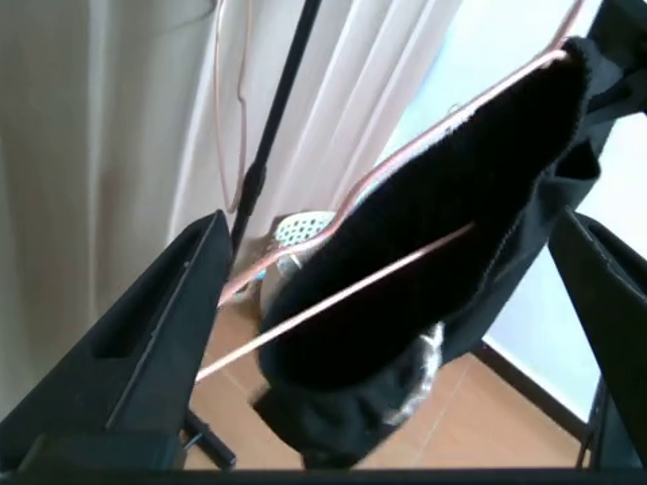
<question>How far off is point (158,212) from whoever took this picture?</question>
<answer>92.2 cm</answer>
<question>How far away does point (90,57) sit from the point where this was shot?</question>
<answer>59.8 cm</answer>
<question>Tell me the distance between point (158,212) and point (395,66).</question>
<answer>81.9 cm</answer>
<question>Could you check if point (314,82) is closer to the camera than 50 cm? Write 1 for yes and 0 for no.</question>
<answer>0</answer>
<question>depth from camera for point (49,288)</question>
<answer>87.8 cm</answer>
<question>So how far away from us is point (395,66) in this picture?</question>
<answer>130.7 cm</answer>
